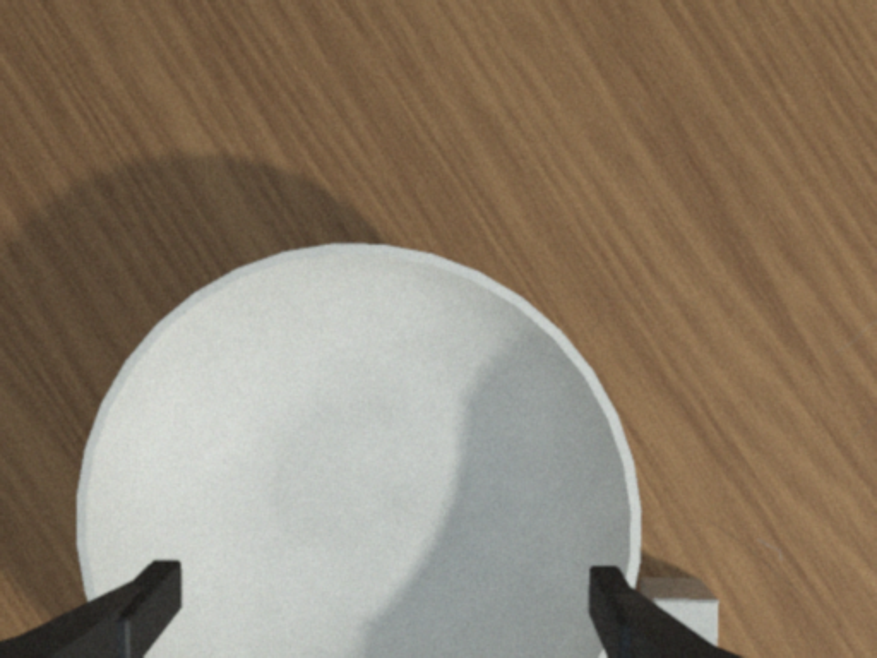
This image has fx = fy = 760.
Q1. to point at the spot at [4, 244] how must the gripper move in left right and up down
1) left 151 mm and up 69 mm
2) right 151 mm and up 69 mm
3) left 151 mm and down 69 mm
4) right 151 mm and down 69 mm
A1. 1

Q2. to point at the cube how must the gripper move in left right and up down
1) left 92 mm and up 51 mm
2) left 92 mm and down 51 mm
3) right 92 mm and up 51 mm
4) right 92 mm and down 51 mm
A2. 4

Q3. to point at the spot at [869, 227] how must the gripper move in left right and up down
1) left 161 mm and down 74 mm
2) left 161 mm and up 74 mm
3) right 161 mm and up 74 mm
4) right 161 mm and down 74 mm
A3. 3

